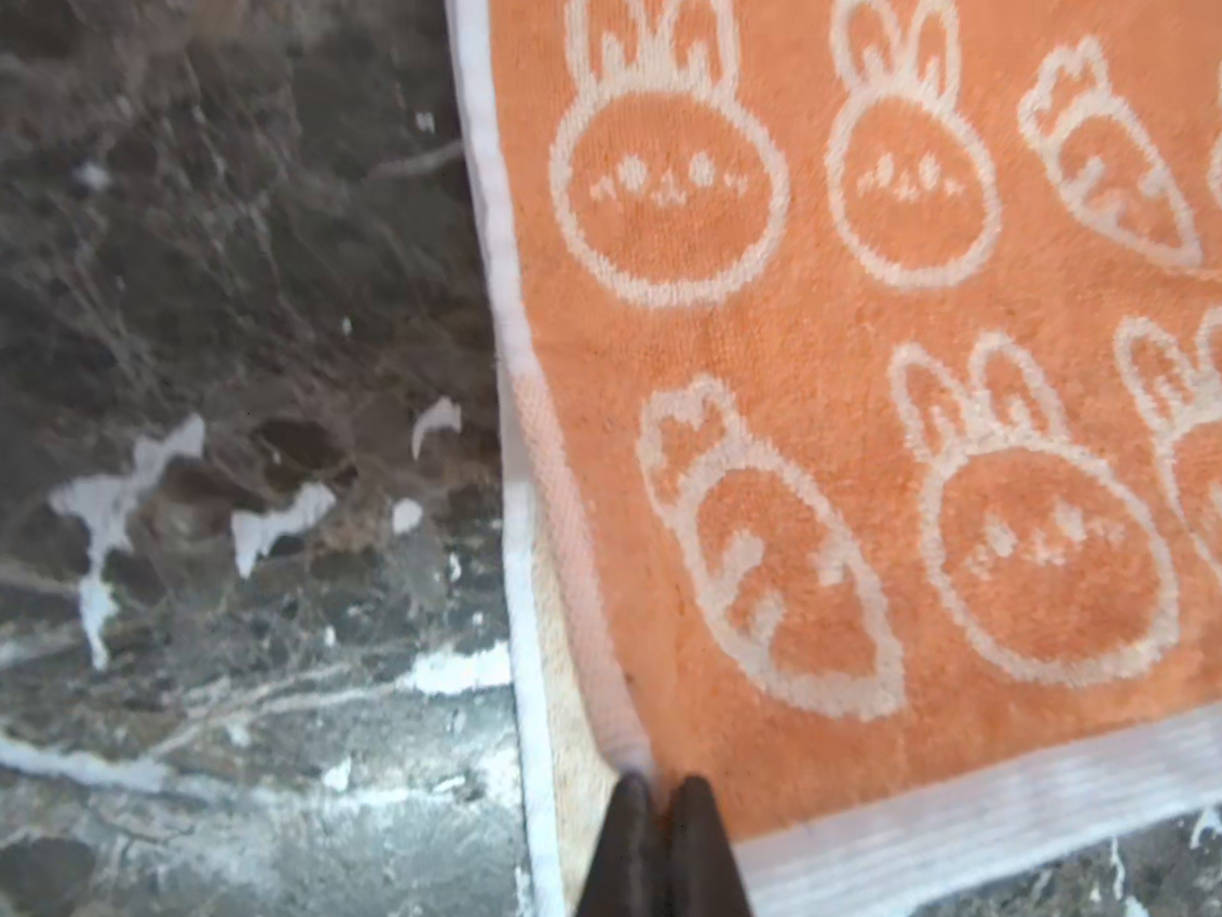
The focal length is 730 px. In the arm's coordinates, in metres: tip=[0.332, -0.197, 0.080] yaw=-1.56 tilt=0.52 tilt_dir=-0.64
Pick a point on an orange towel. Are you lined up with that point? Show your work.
Orange towel: at (1054, 408)
Where the gripper would land: (544, 634)
Error right in the image: about 0.107 m
Error up in the image: about 0.047 m
Image right, in the arm's axes = (cos(yaw), sin(yaw)) = (cos(-1.56), sin(-1.56)) = (0.011, -1.000)
Image up, in the arm's axes = (-sin(yaw), cos(yaw)) = (1.000, 0.011)
Move = error right * image right + error up * image up = 0.107 * (0.011, -1.000) + 0.047 * (1.000, 0.011) = (0.048, -0.106) m
New position = tip + move = (0.332, -0.197) + (0.048, -0.106) = (0.380, -0.303) m
Length of the move = sqrt(0.048^2 + (-0.106)^2) = 0.116 m
Lined up (within 0.02 m)? 0.116 >= 0.02, so no
